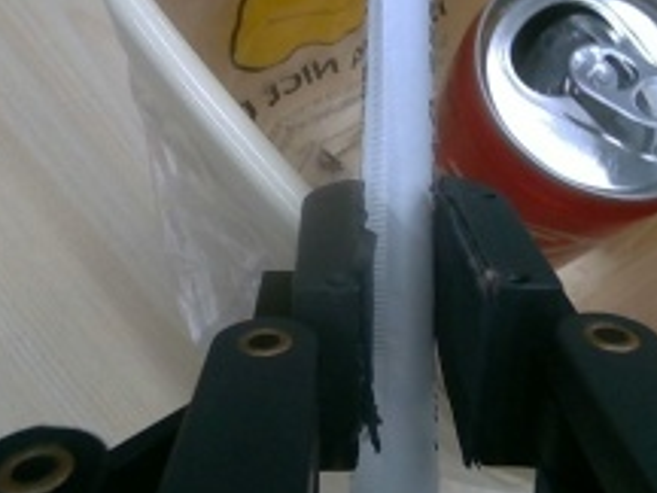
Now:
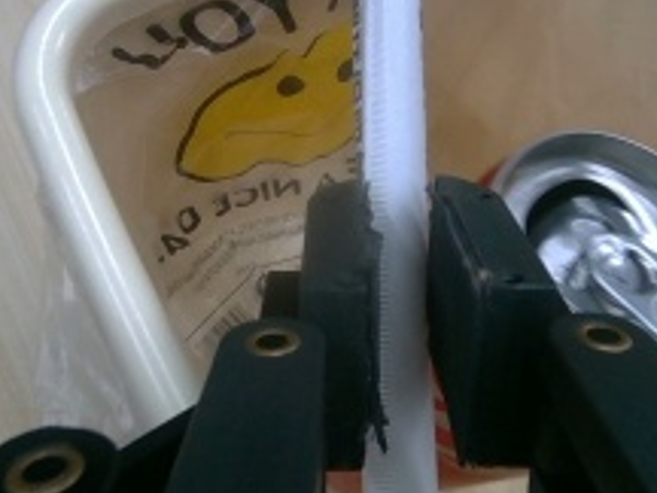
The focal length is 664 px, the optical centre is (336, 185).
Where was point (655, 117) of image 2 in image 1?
out of view
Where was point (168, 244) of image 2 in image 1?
hidden
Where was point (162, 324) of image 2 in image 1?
[273, 152]
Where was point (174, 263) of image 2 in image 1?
hidden
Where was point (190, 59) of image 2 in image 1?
out of view
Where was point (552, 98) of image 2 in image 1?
out of view
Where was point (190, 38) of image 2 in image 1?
out of view
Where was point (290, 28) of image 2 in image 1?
out of view
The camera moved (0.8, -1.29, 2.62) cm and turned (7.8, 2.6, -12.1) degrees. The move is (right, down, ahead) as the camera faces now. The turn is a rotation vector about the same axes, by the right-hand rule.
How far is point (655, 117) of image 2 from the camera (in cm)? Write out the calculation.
Match in image 1: out of view, so can't triangulate
Estimated depth ≈ 18.3 cm
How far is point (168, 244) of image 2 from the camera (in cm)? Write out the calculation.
Match in image 1: hidden, so can't triangulate
Estimated depth ≈ 22.2 cm
